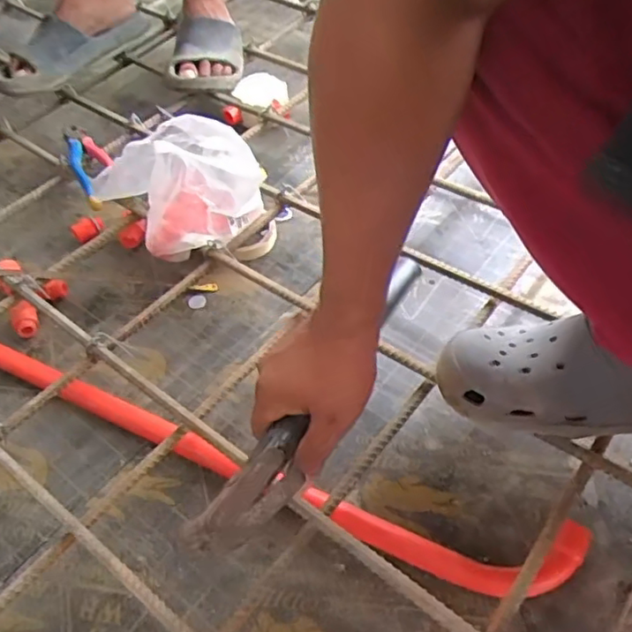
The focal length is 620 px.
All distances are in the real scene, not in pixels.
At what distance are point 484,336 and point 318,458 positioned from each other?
0.21 m

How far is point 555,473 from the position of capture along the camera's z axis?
0.61m

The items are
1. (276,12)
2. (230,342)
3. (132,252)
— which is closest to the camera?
(230,342)

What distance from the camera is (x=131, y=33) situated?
1.06 metres

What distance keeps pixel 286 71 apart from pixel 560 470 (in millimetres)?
816

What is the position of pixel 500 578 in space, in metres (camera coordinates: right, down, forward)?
(0.159, 0.226, 0.529)

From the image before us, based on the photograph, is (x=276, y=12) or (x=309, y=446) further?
(x=276, y=12)

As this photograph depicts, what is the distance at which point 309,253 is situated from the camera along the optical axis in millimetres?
827

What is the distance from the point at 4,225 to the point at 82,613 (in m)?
0.57

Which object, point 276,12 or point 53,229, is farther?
point 276,12

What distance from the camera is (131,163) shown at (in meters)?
0.74

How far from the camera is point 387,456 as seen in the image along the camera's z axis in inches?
25.06

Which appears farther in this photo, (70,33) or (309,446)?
(70,33)

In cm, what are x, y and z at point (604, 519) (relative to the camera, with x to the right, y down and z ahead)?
(26.3, 18.6, 56.2)

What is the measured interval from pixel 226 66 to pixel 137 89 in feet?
0.71

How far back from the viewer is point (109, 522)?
0.62 metres

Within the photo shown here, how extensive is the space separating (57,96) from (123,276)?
1.518ft

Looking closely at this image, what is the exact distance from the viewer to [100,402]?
68.1cm

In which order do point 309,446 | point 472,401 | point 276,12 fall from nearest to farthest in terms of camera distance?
1. point 309,446
2. point 472,401
3. point 276,12

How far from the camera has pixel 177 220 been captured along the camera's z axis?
76.8cm

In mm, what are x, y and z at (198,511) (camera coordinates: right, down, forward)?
(-121, 201, 634)

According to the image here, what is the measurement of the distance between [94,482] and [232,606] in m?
0.20

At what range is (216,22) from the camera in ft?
3.33
